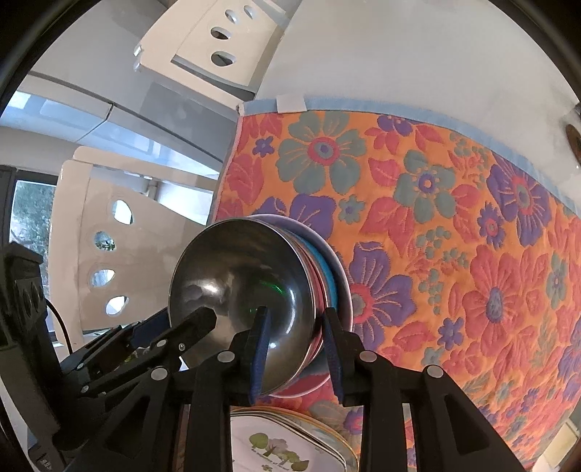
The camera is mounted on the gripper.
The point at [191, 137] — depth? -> Roughly 70.6 centimetres from the viewpoint.
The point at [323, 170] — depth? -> Roughly 20.0 centimetres from the viewpoint.
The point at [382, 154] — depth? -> Roughly 18.3 centimetres from the viewpoint.
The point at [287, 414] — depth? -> Roughly 18.0 centimetres from the viewpoint.
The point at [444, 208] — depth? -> Roughly 16.6 centimetres from the viewpoint.
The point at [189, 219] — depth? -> Roughly 38.5 centimetres from the viewpoint.
